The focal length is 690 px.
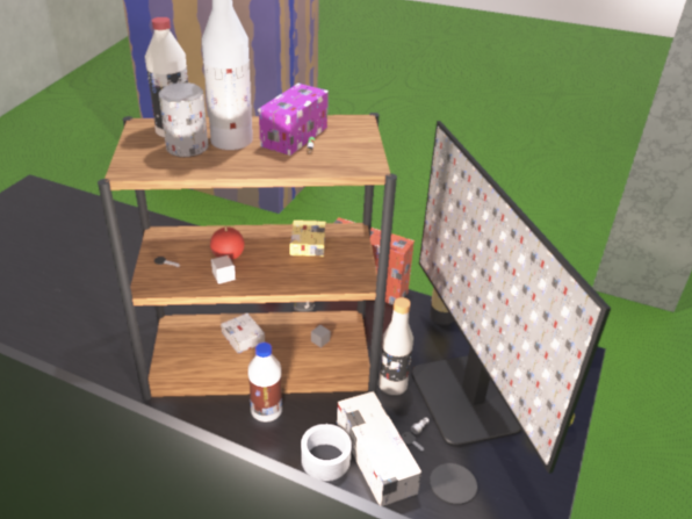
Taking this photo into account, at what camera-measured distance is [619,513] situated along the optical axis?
196.4 centimetres

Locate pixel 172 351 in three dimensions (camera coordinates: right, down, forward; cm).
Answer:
(-38.8, 20.5, 151.5)

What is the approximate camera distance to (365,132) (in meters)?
1.28

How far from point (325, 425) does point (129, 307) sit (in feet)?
1.44

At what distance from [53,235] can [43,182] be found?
12.07 inches

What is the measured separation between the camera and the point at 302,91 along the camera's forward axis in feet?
4.08

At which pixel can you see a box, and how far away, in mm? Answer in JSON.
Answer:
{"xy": [308, 238], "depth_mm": 1395}

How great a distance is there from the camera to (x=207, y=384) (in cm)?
144.1

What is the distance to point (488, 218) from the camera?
4.026 ft

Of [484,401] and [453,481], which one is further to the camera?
[484,401]

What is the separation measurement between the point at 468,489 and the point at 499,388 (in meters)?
0.20

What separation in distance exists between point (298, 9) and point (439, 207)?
5.328ft

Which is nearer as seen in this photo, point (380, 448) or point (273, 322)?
point (380, 448)

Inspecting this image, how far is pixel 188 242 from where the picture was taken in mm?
1416

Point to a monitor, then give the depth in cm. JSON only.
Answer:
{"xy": [502, 312], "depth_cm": 122.9}

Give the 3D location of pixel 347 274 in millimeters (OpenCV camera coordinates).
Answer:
(3, 30, 1349)

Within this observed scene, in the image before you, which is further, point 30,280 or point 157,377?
point 30,280

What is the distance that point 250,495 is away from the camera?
1.15 m

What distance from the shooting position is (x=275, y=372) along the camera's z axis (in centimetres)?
132.7
